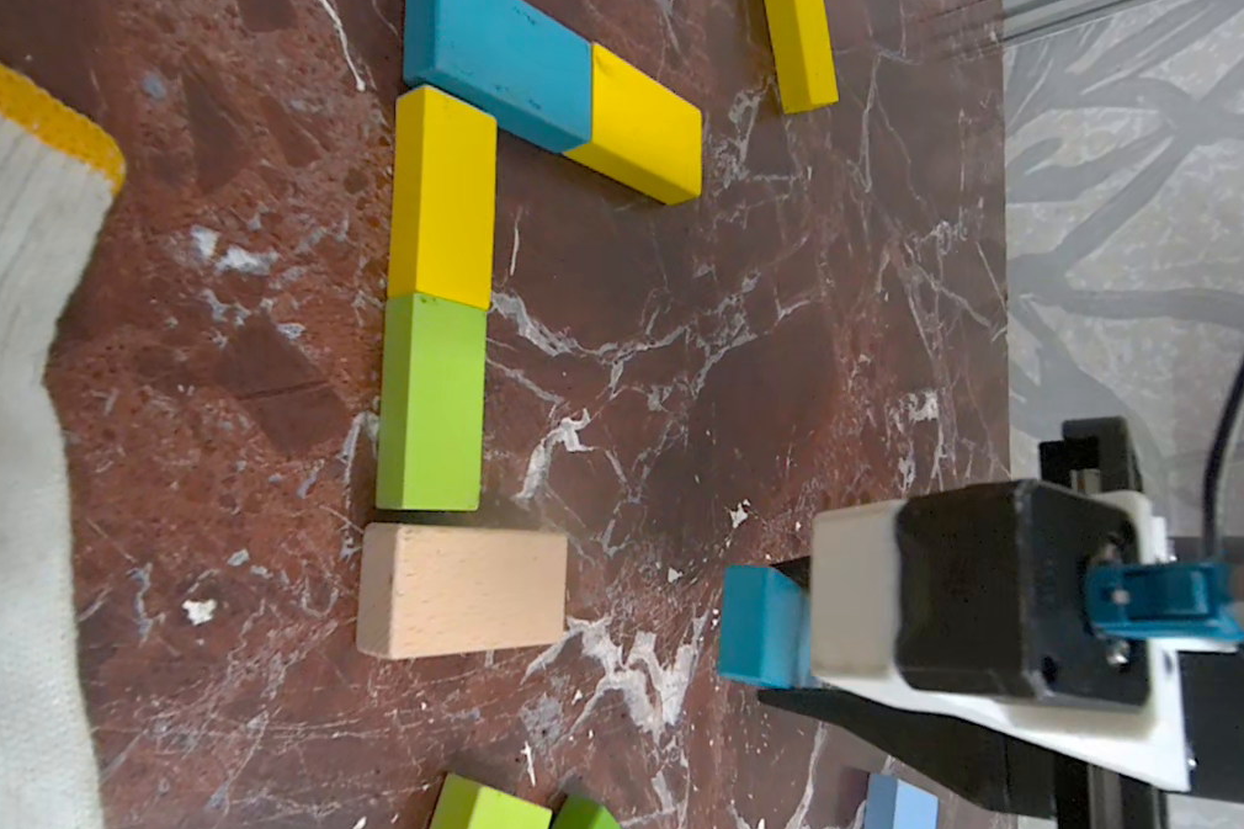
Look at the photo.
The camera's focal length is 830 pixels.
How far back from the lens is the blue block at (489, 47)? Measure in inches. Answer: 8.7 in.
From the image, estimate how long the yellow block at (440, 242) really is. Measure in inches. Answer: 2.0 in.
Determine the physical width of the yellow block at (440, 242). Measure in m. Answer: 0.026 m.
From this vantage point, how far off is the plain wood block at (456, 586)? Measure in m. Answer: 0.206 m.
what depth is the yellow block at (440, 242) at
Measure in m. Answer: 0.209 m.
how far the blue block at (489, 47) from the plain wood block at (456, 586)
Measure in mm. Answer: 133 mm.
